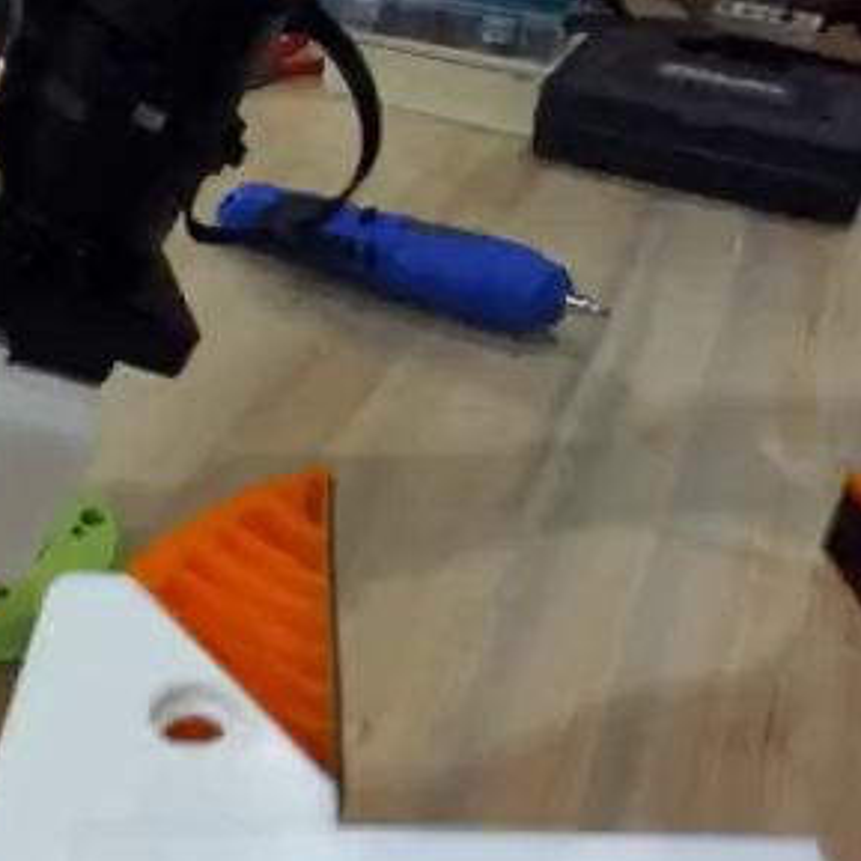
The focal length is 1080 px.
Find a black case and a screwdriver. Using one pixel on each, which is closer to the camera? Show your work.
Black case: pixel (680, 108), depth ≈ 76.5 cm
Screwdriver: pixel (481, 278), depth ≈ 57.1 cm
Comparison: 57.1 < 76.5
Closer: screwdriver
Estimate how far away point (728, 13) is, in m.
1.163
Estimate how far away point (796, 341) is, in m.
0.606
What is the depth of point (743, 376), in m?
0.568
